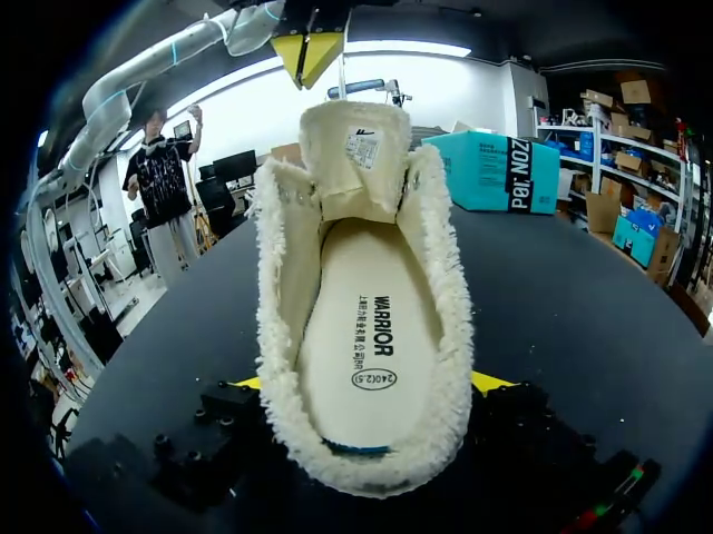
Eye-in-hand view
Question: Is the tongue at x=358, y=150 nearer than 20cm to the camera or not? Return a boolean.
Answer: true

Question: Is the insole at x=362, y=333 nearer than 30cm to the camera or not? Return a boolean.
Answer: true

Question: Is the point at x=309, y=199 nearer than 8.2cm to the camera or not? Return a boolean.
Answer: false

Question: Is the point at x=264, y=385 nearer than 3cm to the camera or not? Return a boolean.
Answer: false

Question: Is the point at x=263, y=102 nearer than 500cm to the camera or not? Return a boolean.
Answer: true

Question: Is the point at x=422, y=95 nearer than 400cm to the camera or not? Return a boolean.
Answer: true

